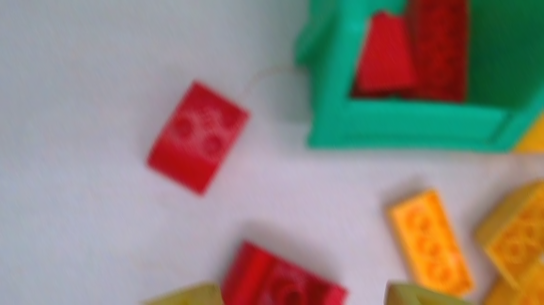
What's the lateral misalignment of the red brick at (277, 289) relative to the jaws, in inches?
0.5 inches left.
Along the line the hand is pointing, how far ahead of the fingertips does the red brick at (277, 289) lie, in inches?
About 2.5 inches.
